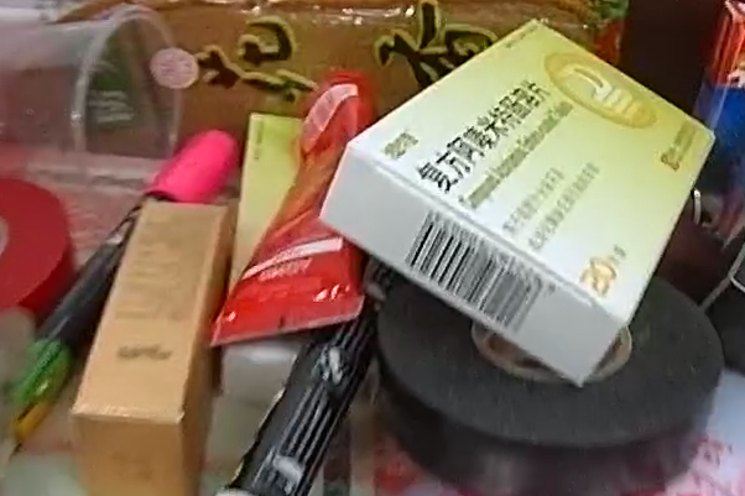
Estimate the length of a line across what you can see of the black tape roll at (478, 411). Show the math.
True span ≈ 7.0 cm
Edge pixels: (385, 399), (713, 391)
Apparent span = √((713 − 385)² + (399 − 391)²) = 328 px
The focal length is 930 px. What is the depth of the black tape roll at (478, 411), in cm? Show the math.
Depth = focal length × true span ÷ apparent span = 930 × 7.0 ÷ 328 = 19.8 cm
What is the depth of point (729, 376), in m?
0.229
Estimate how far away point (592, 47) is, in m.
0.287
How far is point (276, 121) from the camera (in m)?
0.297
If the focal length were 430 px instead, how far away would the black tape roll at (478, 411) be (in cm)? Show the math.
Depth = focal length × true span ÷ apparent span = 430 × 7.0 ÷ 328 = 9.2 cm
